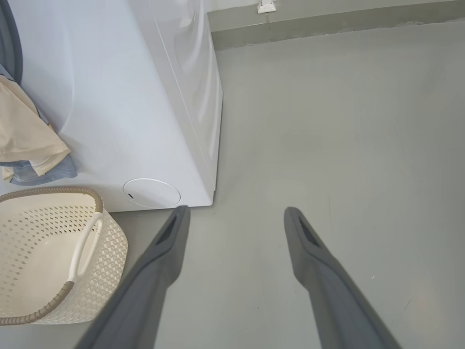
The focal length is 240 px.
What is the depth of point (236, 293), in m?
0.39
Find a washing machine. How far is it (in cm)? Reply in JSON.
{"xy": [122, 97], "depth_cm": 28.1}
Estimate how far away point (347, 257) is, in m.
0.39
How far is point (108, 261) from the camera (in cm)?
38.9
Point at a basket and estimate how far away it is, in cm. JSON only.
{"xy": [40, 192], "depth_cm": 42.6}
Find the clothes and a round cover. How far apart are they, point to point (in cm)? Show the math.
Clothes: at (6, 126), depth ~ 27.6 cm
Round cover: at (151, 192), depth ~ 44.1 cm
Gap across the image ~ 15.5 cm
Depth gap = 44.1 - 27.6 = 16.5 cm
Distance = sqrt(gap across the image**2 + depth gap**2) = sqrt(15.5**2 + 16.5**2) = 22.6 cm
